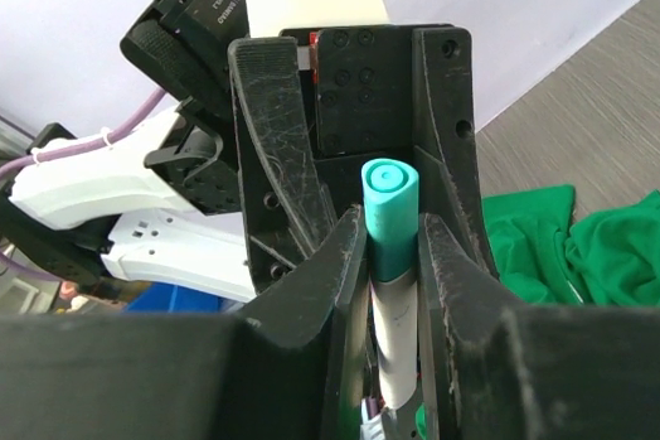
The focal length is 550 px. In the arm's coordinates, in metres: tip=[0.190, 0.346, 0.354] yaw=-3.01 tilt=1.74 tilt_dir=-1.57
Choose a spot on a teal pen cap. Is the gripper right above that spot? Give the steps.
Teal pen cap: pixel (388, 175)
Spot straight below the gripper: below the picture
Gap right in the picture ≈ 0.020 m
Gap up in the picture ≈ -0.019 m, ignoring height (the point only appears above the landing spot because of the viewpoint)
Picture right, in the arm's axes = (cos(yaw), sin(yaw)) = (cos(-3.01), sin(-3.01)) = (-0.991, -0.131)
Picture up, in the arm's axes = (-sin(yaw), cos(yaw)) = (0.131, -0.991)
Move = gap right · picture right + gap up · picture up = 0.020 · (-0.991, -0.131) + (-0.019) · (0.131, -0.991) = (-0.022, 0.016) m
Target = tip + move = (0.190, 0.346) + (-0.022, 0.016) = (0.168, 0.362) m
Distance to move = √((-0.022)² + 0.016²) = 0.027 m
Lined up (within 0.02 m)? 0.027 ≥ 0.02, so no
